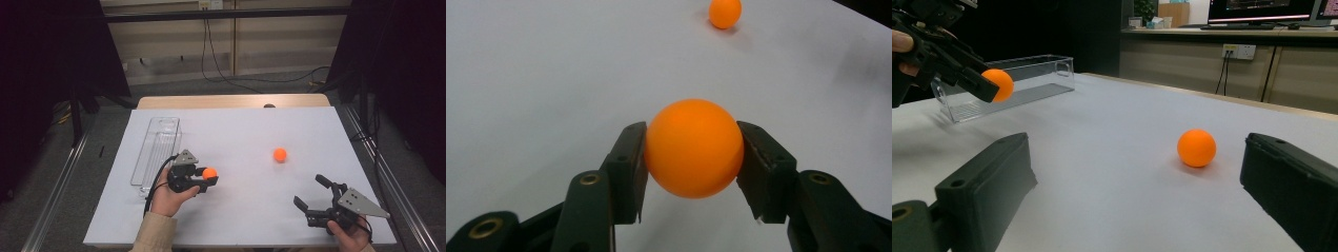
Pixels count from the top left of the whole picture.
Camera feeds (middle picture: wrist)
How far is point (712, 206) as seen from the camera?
162 millimetres

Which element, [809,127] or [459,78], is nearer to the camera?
[459,78]

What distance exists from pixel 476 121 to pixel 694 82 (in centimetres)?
18.3

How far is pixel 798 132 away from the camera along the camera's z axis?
0.216 metres

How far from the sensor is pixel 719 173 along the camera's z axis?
0.230 ft

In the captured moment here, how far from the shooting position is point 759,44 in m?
0.288

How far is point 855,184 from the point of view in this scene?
195 mm

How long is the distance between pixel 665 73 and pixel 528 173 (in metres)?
0.146

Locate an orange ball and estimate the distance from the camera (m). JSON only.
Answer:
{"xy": [693, 147], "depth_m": 0.068}

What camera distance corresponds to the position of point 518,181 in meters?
0.147

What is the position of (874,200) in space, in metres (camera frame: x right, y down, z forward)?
(0.171, 0.062, 0.189)

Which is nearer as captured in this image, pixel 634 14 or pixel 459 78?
pixel 459 78

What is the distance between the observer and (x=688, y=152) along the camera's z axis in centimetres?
6.9

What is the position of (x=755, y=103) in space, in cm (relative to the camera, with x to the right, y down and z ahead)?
(8.6, -2.3, 22.8)

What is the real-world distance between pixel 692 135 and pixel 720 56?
21.5 cm

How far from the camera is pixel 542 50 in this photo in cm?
21.6

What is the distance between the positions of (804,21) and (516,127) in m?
0.401
